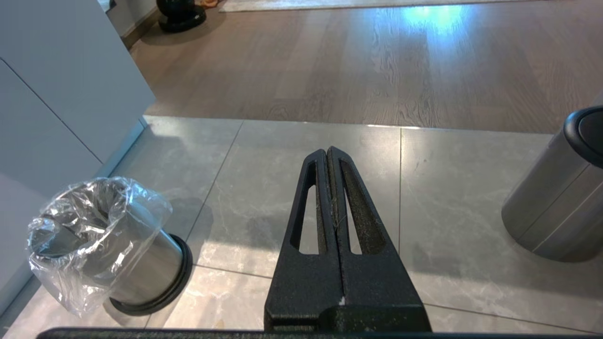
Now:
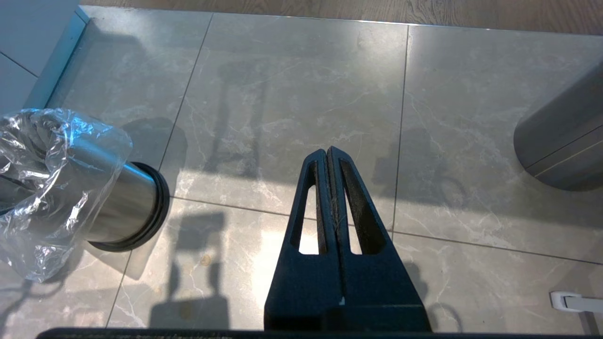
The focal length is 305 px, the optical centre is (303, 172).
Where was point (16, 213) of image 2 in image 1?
[78, 252]
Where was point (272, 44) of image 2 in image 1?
[290, 142]
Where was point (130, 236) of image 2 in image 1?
[152, 299]
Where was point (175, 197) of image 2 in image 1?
[197, 265]
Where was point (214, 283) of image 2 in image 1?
out of view
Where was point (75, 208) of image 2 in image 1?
[121, 254]
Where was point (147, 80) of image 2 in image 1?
[186, 168]
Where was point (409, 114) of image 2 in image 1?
[406, 195]
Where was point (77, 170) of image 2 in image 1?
[130, 222]
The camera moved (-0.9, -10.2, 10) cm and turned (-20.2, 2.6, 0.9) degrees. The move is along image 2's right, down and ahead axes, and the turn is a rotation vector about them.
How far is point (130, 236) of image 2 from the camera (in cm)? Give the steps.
In image 1: (152, 299)
Lens distortion: small
Corrected for the turn = (152, 299) rotated by (20.2, -2.6, -0.9) degrees = (148, 189)
Disparity in y = 189 − 236 = -47 px
Pixels from centre = 189 − 172 = 17 px
Depth = (focal length × move down − pixels from centre × move ahead) ÷ disparity = (305 × (-10.2) − 17 × 10) ÷ (-47) = (-3111 − 170) ÷ (-47) = -3281 ÷ (-47) = 69.8 cm
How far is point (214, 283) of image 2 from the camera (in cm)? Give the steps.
In image 1: out of view, so can't triangulate
Depth ≈ 68.0 cm
